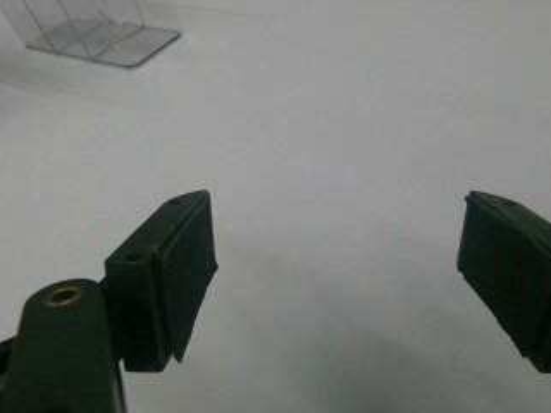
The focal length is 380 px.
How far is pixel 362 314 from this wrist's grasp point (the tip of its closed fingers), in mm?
39

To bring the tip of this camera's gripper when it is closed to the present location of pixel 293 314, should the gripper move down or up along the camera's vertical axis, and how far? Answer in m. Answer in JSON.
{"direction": "down", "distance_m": 0.032}

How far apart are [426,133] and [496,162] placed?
37 millimetres

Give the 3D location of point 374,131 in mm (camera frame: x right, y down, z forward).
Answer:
(52, -39, 193)

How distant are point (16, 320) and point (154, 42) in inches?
8.22

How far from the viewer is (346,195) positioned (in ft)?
0.549

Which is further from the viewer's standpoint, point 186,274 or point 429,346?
point 429,346

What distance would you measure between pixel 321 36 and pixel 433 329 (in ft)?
0.733

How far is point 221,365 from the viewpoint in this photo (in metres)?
0.127

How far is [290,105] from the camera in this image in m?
0.219

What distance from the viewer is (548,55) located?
21.5 centimetres

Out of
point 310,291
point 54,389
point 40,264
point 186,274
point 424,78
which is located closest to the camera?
point 54,389

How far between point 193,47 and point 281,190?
0.169 metres

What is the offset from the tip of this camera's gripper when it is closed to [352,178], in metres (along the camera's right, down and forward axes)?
(0.018, -0.020, 0.063)

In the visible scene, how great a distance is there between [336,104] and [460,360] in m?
0.149

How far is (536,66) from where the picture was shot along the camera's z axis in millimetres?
210

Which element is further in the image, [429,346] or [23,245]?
[23,245]

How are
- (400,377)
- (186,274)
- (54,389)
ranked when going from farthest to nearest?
(400,377) → (186,274) → (54,389)

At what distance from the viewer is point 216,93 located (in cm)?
23.9

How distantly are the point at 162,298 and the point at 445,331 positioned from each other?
96mm

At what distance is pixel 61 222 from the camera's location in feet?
0.600

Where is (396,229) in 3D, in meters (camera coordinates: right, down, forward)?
(0.050, 0.010, 0.151)

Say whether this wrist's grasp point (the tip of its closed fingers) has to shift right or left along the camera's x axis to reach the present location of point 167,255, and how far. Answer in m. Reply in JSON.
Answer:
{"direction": "left", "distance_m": 0.039}

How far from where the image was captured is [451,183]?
0.162 meters

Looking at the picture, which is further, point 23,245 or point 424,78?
point 424,78

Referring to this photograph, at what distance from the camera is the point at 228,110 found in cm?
22.4

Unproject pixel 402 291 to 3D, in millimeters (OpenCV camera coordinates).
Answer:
(46, 31, 133)
